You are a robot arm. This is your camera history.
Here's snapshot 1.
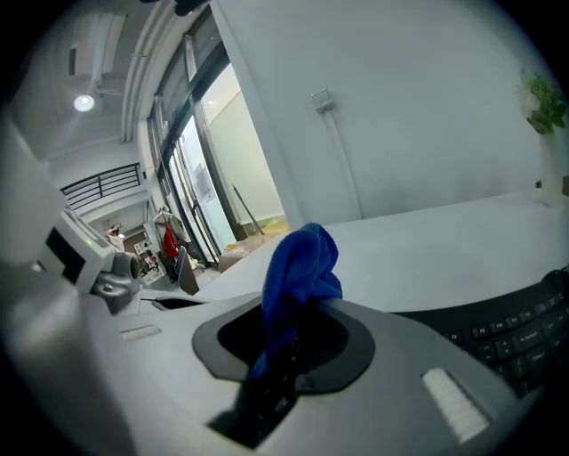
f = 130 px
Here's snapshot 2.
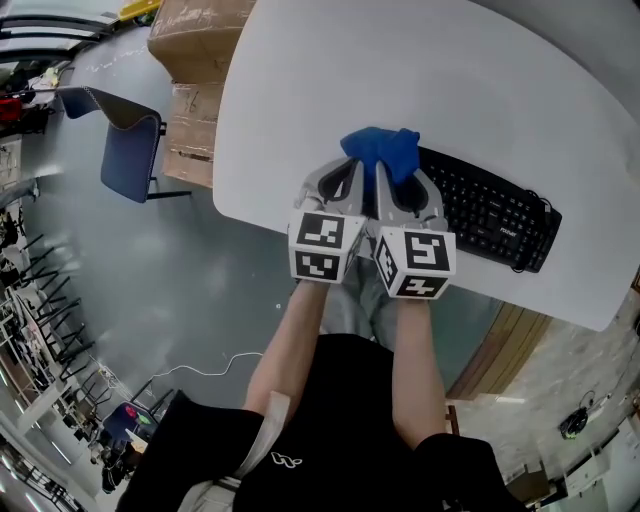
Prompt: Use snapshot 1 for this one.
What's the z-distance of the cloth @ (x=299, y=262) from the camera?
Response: 0.080 metres

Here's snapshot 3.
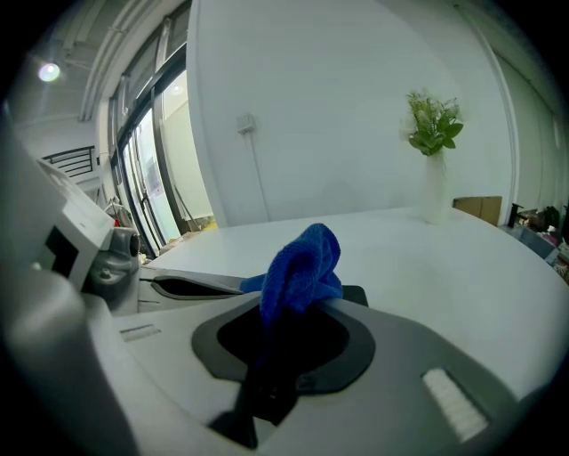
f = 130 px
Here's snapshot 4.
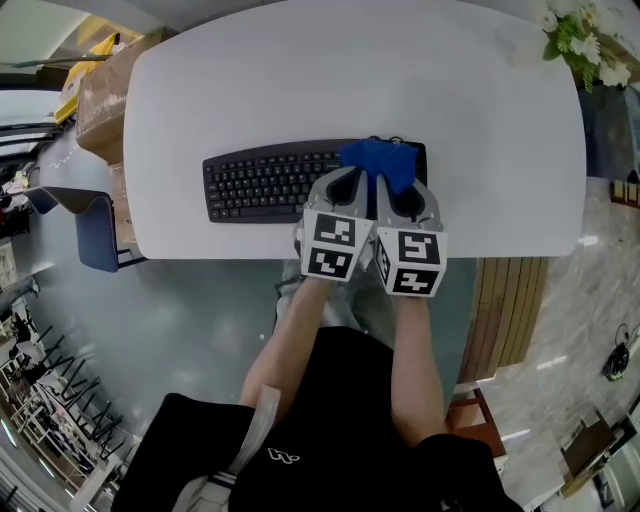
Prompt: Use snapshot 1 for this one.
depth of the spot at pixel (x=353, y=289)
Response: 0.180 metres

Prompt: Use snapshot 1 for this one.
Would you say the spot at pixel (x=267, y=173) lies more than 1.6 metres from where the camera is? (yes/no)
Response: No

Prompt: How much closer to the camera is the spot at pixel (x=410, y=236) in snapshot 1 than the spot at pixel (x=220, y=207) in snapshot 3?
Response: 0.548 metres

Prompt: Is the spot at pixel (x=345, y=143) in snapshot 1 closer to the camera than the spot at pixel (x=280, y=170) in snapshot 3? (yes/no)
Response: Yes

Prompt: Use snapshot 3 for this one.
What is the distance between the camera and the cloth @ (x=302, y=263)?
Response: 0.077 metres

